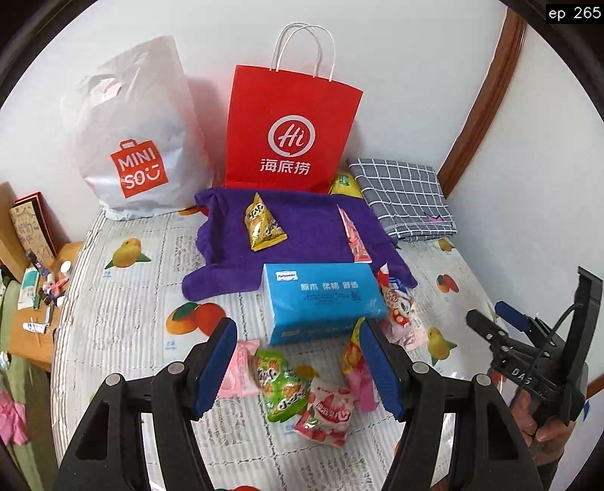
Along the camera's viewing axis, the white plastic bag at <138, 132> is 24.0 cm out.
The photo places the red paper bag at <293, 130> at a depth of 35.7 cm.
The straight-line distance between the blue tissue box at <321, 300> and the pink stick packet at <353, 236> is 19.7 cm.
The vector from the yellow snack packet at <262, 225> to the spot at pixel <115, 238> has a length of 27.5 cm.
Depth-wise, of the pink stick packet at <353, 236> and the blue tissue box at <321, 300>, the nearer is the blue tissue box.
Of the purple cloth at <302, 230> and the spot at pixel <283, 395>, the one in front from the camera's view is the spot at pixel <283, 395>.
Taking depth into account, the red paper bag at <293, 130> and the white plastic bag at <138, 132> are 25.7 cm apart.
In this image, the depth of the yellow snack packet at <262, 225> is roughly 36.5 cm.
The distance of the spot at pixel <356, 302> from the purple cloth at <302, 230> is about 19.7 cm.
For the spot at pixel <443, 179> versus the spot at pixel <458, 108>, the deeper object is the spot at pixel <443, 179>.
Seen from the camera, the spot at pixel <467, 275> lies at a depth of 47.8 cm.
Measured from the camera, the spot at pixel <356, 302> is 27.8 cm away.
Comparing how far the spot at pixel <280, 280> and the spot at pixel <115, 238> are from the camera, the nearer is the spot at pixel <280, 280>.
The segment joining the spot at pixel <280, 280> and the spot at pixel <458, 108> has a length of 71.9 cm.
